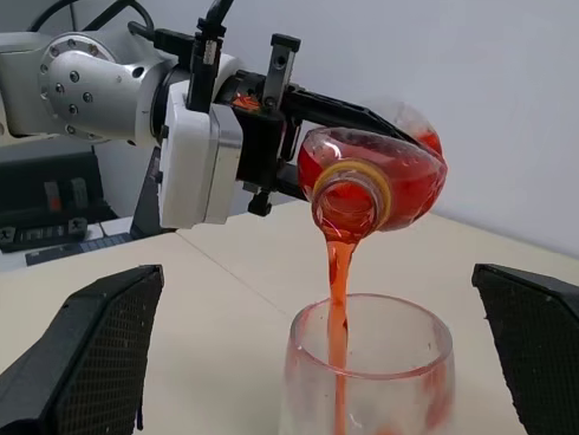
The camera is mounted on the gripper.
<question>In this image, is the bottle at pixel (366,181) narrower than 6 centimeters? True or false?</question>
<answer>True</answer>
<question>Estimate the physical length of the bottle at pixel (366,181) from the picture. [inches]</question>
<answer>Around 2.5 inches</answer>
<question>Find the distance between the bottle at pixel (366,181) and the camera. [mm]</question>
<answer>Around 184 millimeters</answer>
